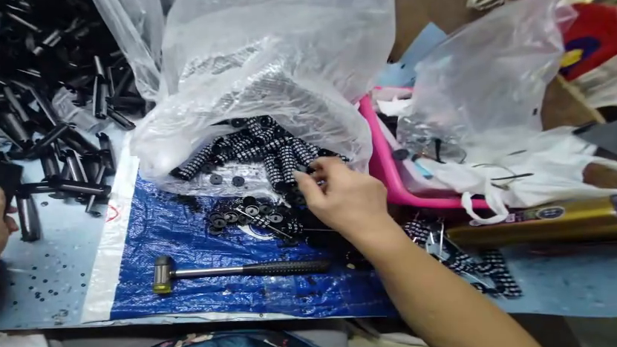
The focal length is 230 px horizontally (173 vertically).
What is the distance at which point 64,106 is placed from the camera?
1.119 ft

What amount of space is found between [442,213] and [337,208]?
27.4cm

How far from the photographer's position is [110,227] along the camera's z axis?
0.248m

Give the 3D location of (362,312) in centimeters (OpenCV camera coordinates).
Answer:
(7.9, 26.2, 33.2)

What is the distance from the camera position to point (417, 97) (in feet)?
1.740

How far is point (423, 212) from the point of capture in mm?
464

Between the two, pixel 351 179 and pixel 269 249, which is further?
pixel 269 249

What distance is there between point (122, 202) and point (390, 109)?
1.678 ft

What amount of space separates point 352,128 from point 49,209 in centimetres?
43.7

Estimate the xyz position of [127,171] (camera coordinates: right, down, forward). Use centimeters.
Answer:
(-28.4, -1.2, 31.3)

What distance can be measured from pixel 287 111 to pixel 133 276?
321mm

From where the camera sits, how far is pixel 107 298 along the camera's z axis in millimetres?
200

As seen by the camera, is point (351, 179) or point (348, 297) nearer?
point (351, 179)

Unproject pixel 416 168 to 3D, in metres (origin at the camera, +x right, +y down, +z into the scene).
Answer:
(0.149, -0.003, 0.426)

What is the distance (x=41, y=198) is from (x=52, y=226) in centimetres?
6.5

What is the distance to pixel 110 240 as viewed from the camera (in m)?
0.241

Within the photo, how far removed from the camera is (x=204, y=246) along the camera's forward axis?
0.296m

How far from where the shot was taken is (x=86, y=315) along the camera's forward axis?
179 millimetres

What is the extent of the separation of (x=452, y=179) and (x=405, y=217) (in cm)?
10.2

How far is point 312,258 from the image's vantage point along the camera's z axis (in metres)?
0.350
